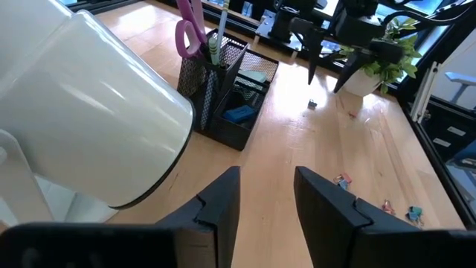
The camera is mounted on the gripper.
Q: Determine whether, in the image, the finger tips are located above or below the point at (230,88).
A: below
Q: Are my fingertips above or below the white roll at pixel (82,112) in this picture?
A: below
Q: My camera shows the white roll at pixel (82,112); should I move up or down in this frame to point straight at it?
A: up
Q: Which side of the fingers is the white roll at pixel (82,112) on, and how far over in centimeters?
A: 9.6 centimetres to the left
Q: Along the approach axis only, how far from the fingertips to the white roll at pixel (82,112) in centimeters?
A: about 3.0 centimetres
